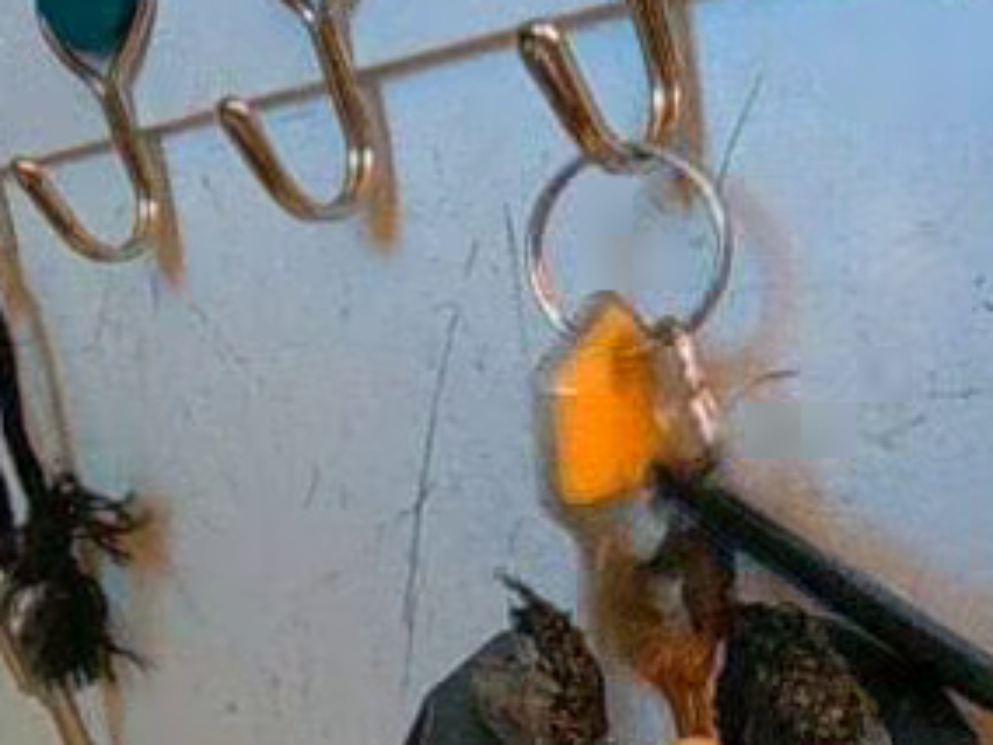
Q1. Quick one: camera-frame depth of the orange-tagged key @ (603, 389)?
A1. 12.2cm

